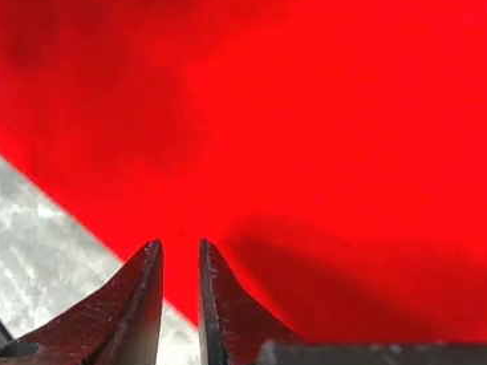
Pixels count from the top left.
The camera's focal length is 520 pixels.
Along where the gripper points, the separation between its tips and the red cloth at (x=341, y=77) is 30 mm.
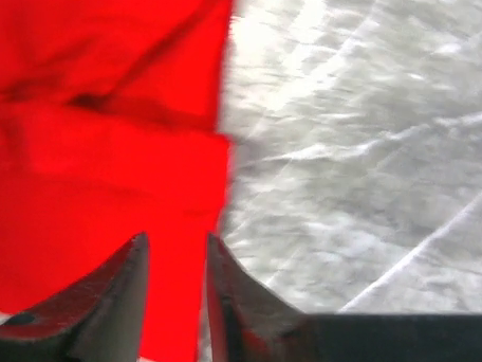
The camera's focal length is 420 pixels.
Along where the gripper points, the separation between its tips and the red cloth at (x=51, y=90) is 110 mm.
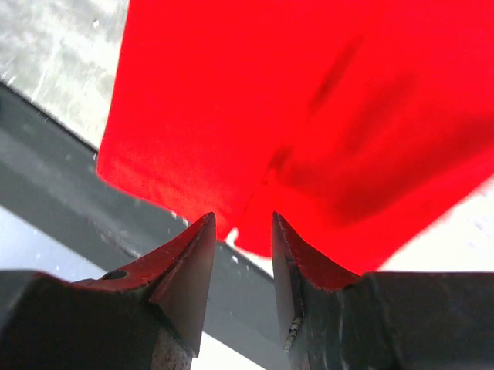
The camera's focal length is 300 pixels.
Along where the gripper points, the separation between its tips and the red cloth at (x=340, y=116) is 58 mm.
